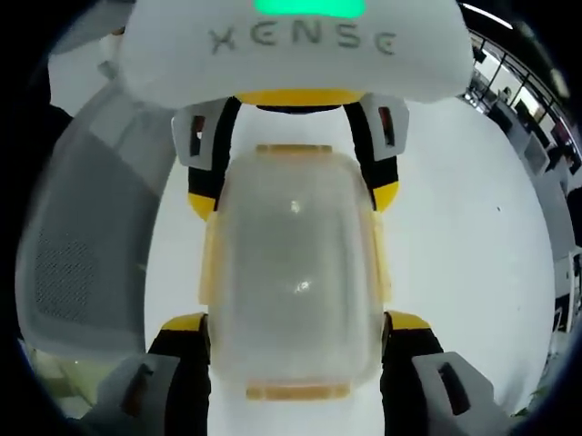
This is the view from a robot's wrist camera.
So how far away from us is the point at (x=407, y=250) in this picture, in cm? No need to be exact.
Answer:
19 cm or so.
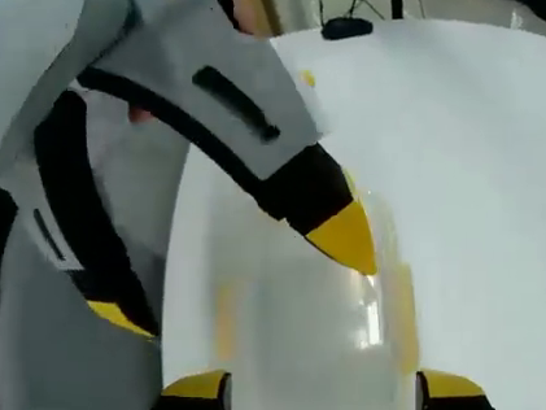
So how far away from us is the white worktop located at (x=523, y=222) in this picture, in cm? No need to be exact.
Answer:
18 cm or so.
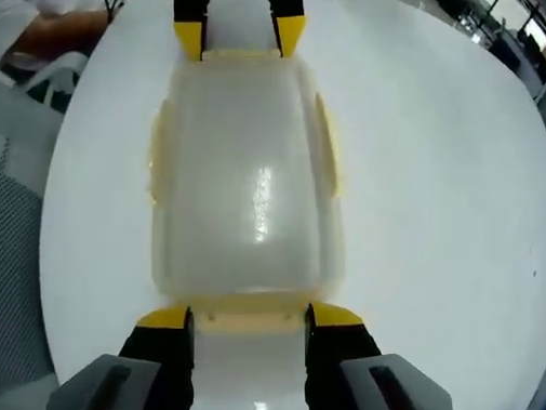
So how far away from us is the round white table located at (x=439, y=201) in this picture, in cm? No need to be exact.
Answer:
15 cm or so.
